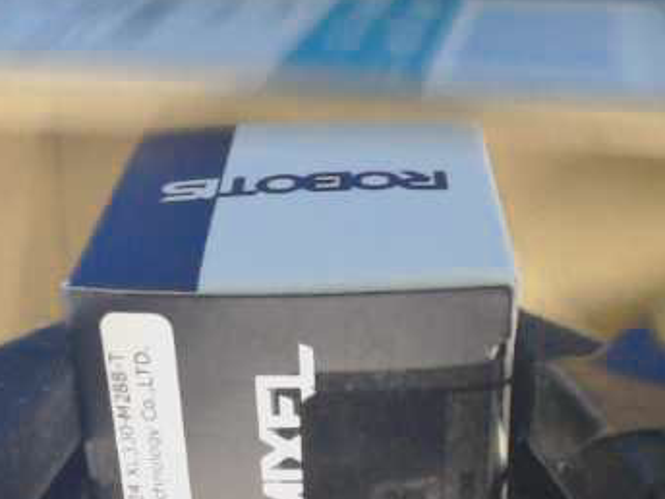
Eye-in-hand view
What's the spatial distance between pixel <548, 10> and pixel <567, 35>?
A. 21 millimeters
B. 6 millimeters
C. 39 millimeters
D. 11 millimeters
A.
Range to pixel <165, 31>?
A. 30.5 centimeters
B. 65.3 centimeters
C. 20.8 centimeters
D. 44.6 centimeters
C.
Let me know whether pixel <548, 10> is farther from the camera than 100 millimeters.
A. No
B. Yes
B.
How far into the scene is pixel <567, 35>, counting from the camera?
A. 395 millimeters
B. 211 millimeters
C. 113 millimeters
B.
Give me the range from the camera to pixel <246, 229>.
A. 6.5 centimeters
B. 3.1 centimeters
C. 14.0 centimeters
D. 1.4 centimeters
C.
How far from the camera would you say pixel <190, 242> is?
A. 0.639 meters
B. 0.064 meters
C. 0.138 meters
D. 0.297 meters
C.
